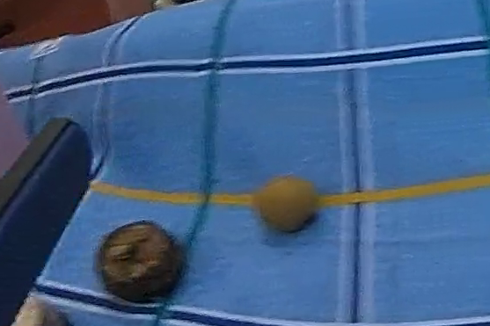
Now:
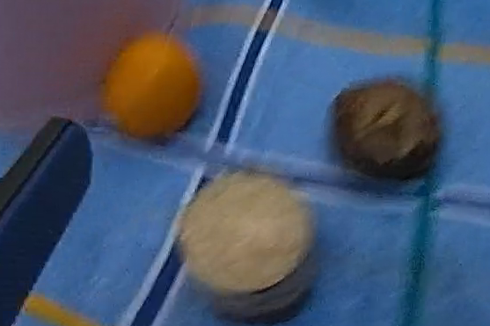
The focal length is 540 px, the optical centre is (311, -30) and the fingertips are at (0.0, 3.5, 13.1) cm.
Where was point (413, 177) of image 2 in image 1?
[154, 295]
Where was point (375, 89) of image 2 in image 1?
[131, 226]
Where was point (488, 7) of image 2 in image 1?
[253, 156]
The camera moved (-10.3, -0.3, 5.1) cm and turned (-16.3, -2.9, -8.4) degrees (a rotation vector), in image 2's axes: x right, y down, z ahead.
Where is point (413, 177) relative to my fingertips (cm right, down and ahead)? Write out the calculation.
In image 1: (154, 295)
Lens distortion: too large to triangulate
Estimated depth ~ 16.6 cm
Right of the camera ~ 3.3 cm
Down from the camera ~ 6.8 cm
From the fingertips = (right, down, depth) - fingertips = (3.3, 6.8, 16.6) - (0.0, 3.5, 13.1) = (3.3, 3.3, 3.5) cm
Between the fingers? no
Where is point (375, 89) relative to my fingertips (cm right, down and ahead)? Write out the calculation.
In image 1: (131, 226)
Lens distortion: too large to triangulate
Estimated depth ~ 18.0 cm
Right of the camera = (x - centre x) * depth / focal length = (375 - 311) * 18.0 / 540 = 2.1 cm
Down from the camera = (y - centre y) * depth / focal length = (89 - (-30)) * 18.0 / 540 = 4.0 cm
From the fingertips = (right, down, depth) - fingertips = (2.1, 4.0, 18.0) - (0.0, 3.5, 13.1) = (2.1, 0.5, 4.9) cm
Between the fingers? no
